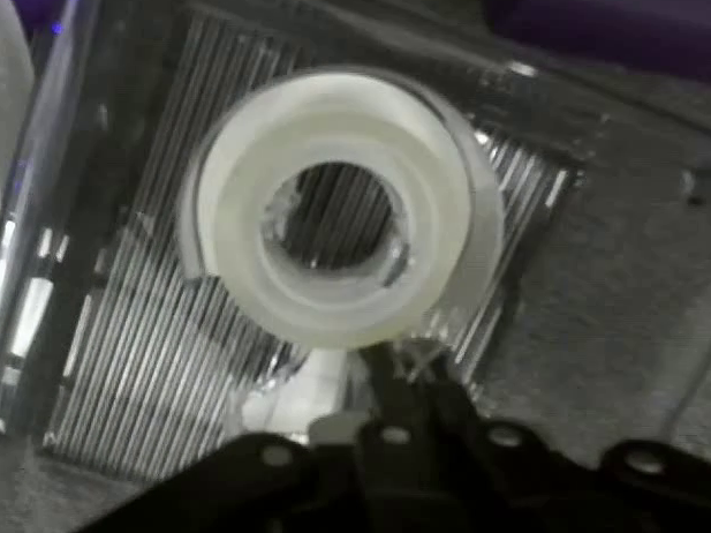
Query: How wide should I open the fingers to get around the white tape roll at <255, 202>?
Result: Best guess: 2.5 in.
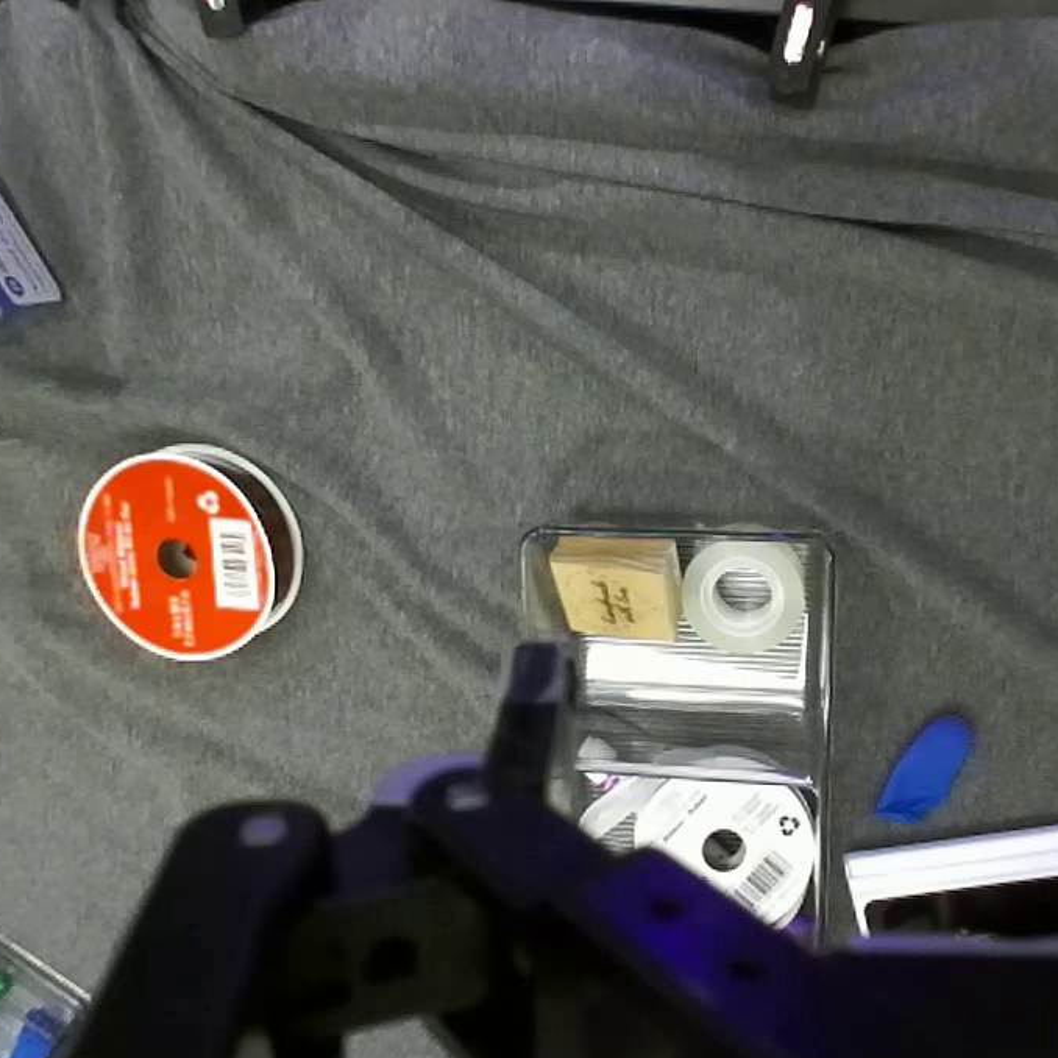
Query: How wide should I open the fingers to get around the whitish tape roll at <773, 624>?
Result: Best guess: 2.1 in.
